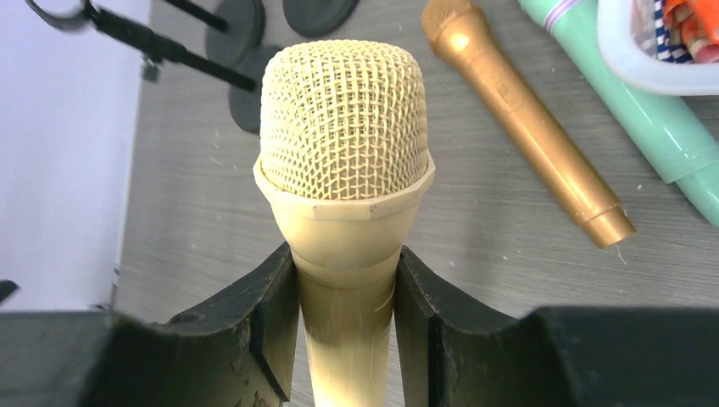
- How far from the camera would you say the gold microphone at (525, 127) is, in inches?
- 10 inches.
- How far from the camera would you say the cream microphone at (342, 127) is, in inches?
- 3 inches.
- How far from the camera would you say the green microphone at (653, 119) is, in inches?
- 9 inches.
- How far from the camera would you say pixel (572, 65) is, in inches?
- 11 inches.
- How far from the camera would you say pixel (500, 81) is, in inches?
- 11 inches.
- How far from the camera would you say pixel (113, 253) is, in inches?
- 28 inches.
